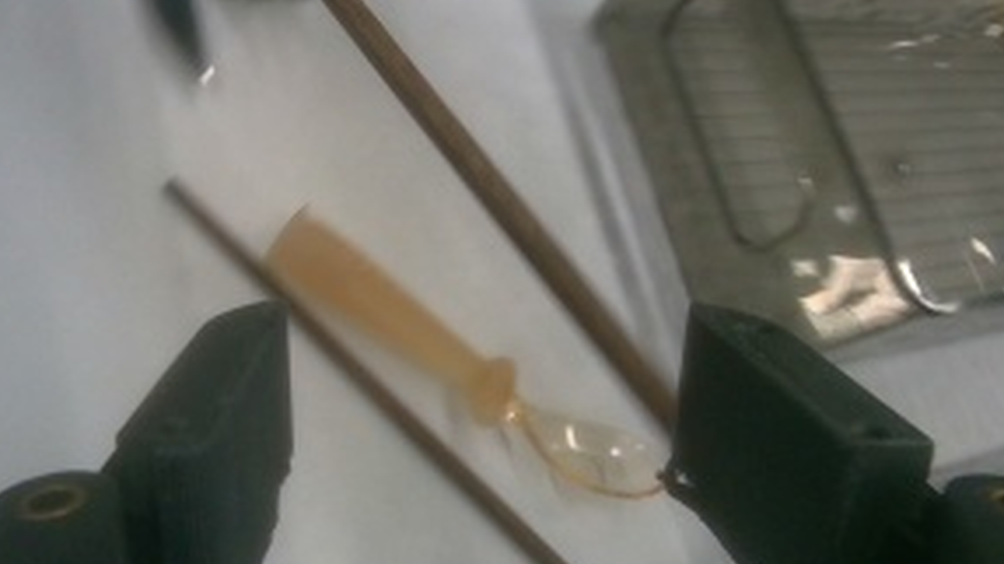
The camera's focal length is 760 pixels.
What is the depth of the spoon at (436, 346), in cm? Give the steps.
Actual size ≈ 13.6 cm
Edge pixels: (276, 239), (654, 493)
Size in the image = √((654 - 276)² + (493 - 239)²) = 455 px
Distance from the camera = focal length · actual size / size in the image = 760 · 13.6 / 455 = 22.7 cm
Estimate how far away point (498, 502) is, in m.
0.213
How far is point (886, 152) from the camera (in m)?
0.318
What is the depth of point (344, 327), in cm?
21.7
